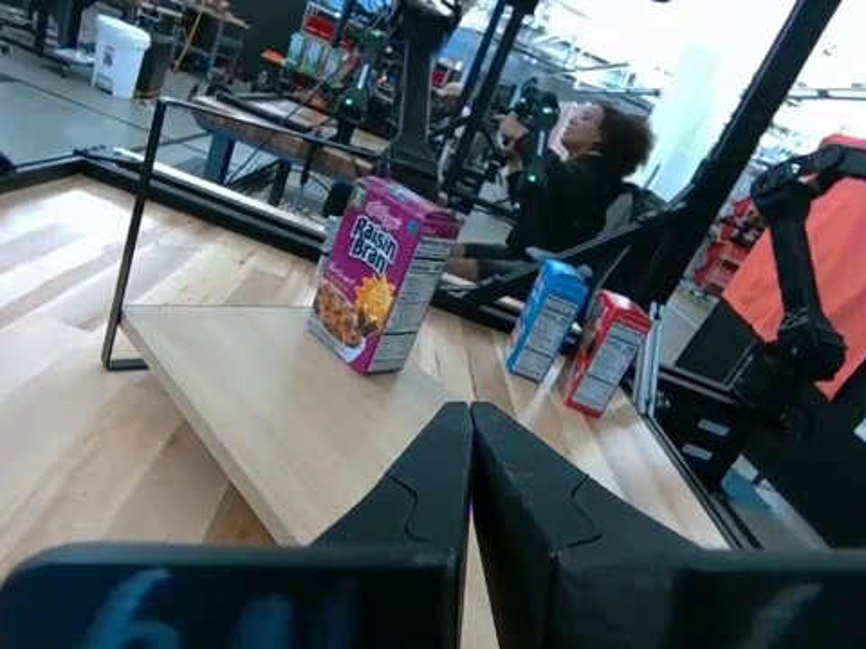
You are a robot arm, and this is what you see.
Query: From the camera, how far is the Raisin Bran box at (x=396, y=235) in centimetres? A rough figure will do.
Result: 40 centimetres
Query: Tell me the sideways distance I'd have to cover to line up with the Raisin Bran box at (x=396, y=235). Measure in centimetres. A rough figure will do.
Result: 3 centimetres to the left
